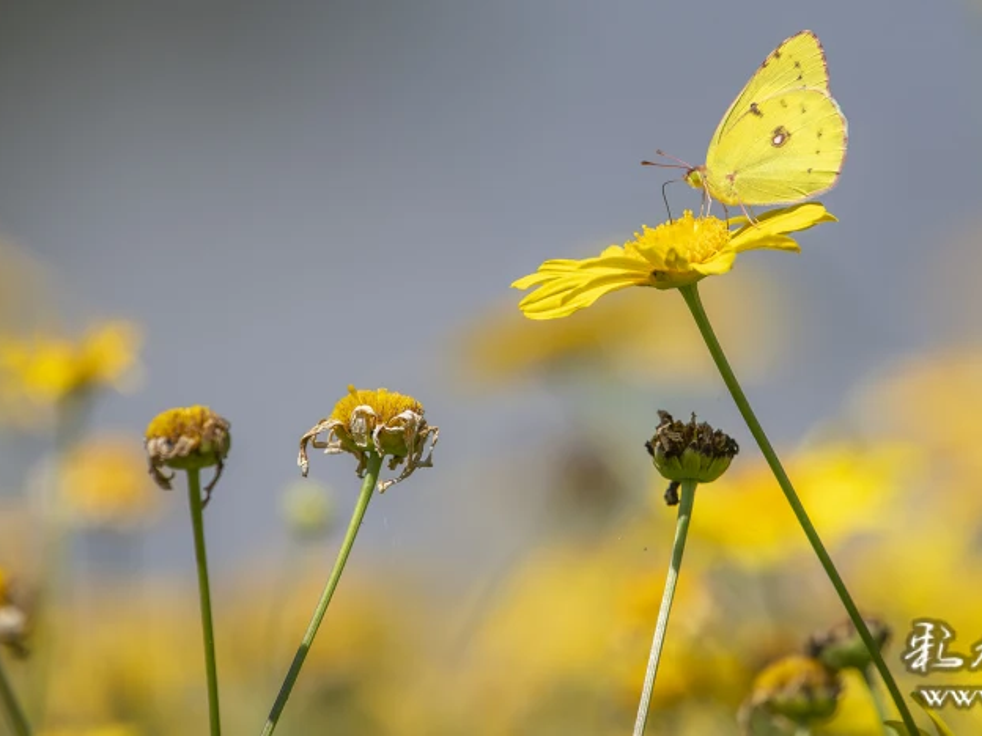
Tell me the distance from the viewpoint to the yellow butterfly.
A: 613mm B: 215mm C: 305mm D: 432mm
C
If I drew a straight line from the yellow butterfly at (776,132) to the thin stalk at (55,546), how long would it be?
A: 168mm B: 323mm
A
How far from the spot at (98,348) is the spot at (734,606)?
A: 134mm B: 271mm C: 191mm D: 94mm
A
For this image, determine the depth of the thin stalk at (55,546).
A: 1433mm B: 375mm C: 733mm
B
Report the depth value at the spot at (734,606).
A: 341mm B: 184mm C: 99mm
A
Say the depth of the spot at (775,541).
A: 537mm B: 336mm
B
